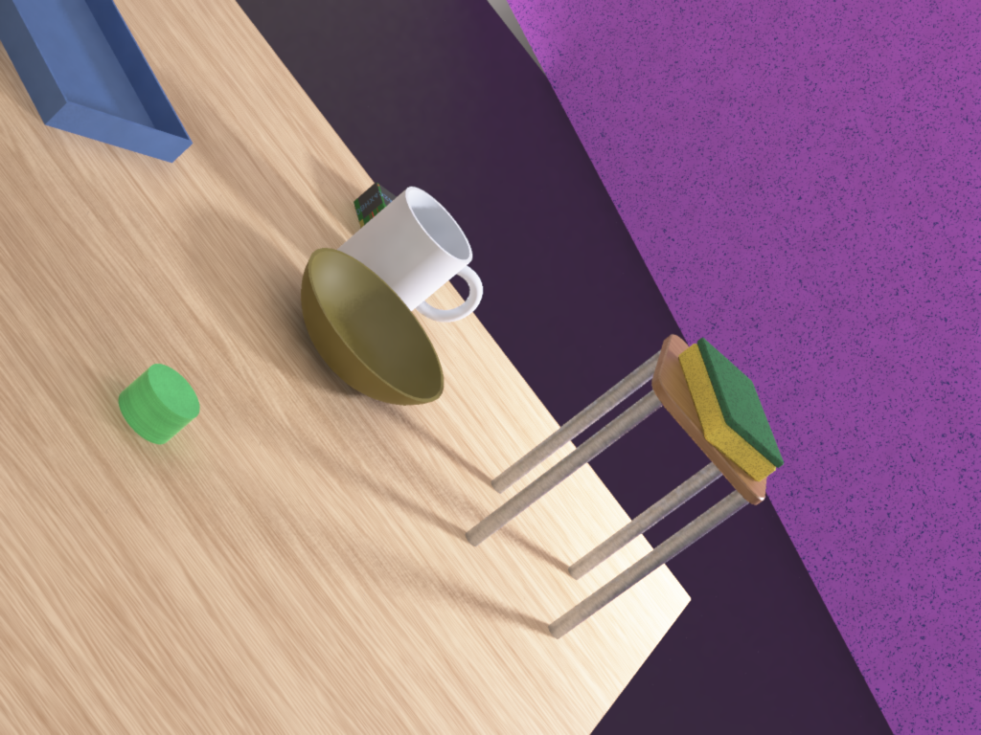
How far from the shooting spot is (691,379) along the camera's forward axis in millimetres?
1225

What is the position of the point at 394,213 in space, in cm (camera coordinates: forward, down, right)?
(134.9, -11.9, -7.5)

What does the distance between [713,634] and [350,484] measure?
2767mm

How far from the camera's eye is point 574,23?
19.308 ft

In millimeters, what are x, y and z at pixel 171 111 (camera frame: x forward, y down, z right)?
(1260, -185, -230)

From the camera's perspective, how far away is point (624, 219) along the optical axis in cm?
546.3

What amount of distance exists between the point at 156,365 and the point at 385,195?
1.639 ft

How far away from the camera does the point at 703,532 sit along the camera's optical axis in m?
1.213

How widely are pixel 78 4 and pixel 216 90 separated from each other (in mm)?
148

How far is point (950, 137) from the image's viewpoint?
4.834 metres

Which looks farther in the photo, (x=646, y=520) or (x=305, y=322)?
(x=646, y=520)

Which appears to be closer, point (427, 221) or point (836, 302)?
point (427, 221)

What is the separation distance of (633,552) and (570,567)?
0.477 ft

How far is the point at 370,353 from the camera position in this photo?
4.296 feet

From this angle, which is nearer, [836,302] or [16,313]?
[16,313]

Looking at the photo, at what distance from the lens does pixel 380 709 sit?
40.00 inches

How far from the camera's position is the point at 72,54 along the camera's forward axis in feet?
4.053

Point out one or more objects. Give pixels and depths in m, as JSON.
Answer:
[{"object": "sponge", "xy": [729, 411], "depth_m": 1.178}, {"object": "mug", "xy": [417, 253], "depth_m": 1.341}]
